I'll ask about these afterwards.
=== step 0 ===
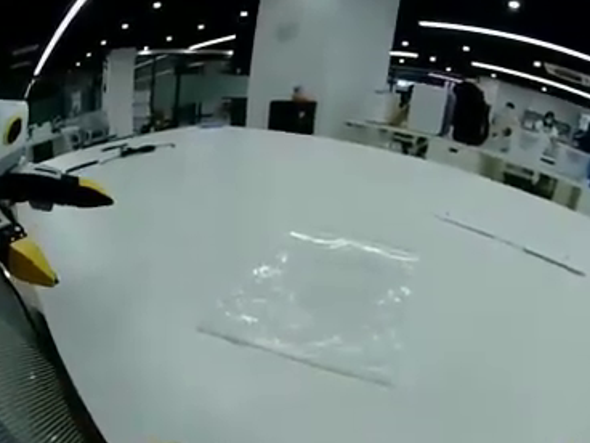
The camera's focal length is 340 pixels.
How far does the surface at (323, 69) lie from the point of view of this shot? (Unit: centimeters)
It's about 235.2 centimetres away.
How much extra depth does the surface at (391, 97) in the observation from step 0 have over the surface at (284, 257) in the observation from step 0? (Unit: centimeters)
About 195.8 centimetres.
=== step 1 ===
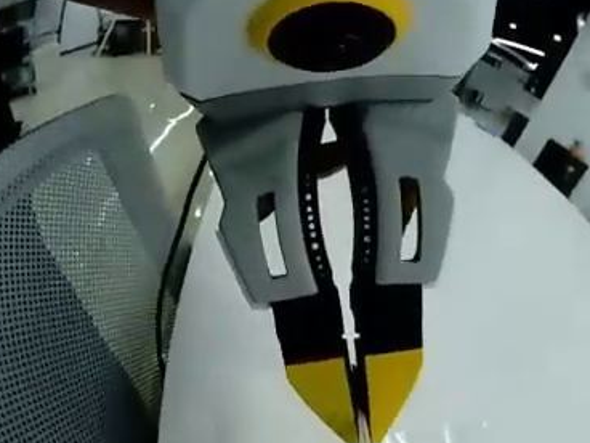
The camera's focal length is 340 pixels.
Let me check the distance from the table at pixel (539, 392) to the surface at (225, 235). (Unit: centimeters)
roughly 36.4 centimetres
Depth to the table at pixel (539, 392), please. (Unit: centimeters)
The table at pixel (539, 392) sits about 26.2 centimetres away.
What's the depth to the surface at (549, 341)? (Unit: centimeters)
About 33.6 centimetres from the camera.
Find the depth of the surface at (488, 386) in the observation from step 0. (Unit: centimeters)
It's roughly 21.4 centimetres from the lens.
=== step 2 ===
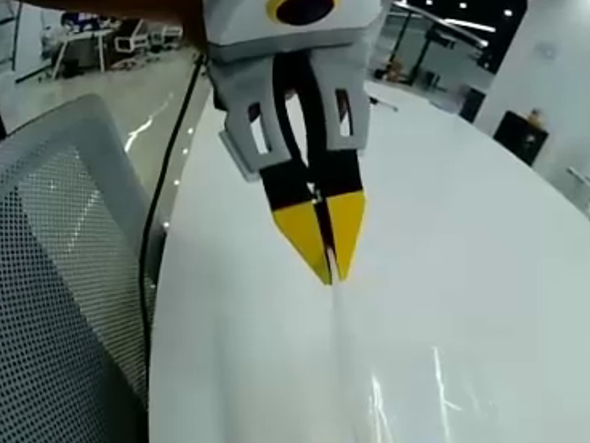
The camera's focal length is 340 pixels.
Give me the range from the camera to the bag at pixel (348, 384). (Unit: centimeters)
Looks like 23.5 centimetres.
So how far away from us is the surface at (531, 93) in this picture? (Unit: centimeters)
182.4 centimetres from the camera.
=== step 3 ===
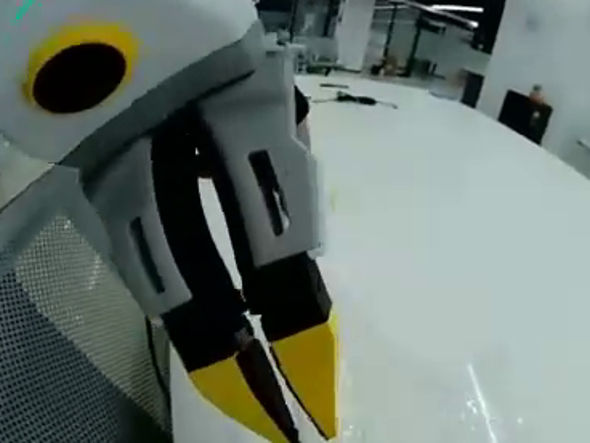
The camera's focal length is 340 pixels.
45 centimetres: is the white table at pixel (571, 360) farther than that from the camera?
no
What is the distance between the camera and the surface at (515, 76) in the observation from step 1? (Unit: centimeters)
Approximately 363.6 centimetres.
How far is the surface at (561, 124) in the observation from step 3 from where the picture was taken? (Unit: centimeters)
The surface at (561, 124) in the observation from step 3 sits about 170.2 centimetres away.
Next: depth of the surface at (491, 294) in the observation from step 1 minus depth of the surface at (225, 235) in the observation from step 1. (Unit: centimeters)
Around 25.7 centimetres deeper.
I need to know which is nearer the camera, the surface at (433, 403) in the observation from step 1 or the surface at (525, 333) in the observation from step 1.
Should be the surface at (433, 403) in the observation from step 1.
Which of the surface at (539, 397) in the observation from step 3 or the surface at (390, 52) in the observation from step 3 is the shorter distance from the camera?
That would be the surface at (539, 397) in the observation from step 3.
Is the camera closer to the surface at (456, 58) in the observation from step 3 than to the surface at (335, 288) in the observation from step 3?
no
